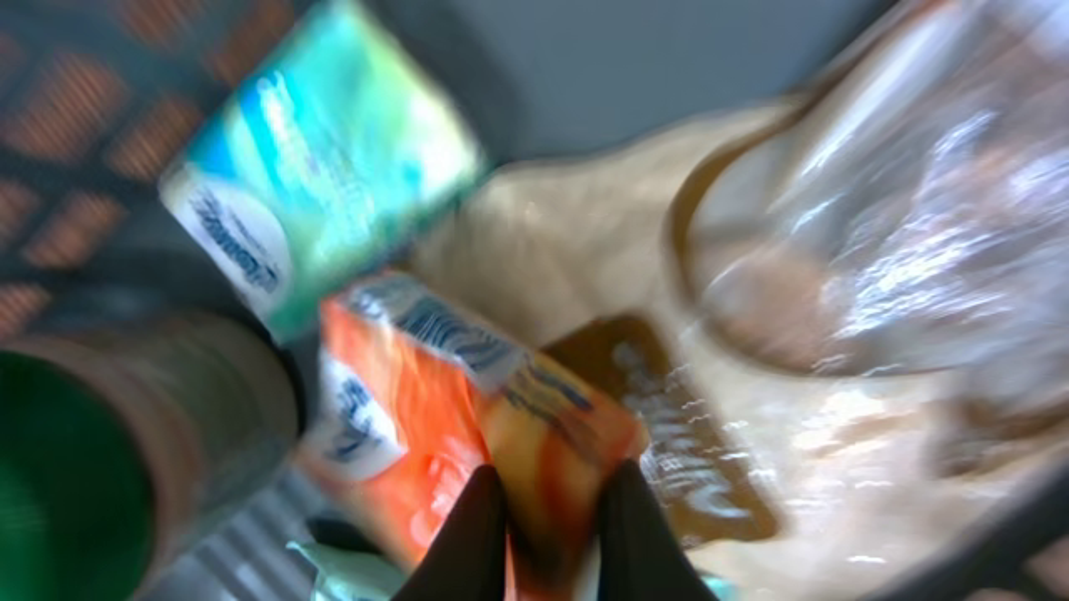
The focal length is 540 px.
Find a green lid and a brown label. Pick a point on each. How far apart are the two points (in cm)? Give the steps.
Green lid: at (75, 489), depth ≈ 10.0 cm
Brown label: at (695, 468), depth ≈ 13.7 cm
Offset in the image plane ≈ 12.6 cm
Depth offset = 13.7 − 10.0 = 3.7 cm
Total distance = √(offset in the image plane² + depth offset²) = √(12.6² + 3.7²) = 13.1 cm
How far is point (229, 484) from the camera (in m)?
0.13
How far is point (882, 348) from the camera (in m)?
0.13
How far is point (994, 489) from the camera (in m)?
0.14
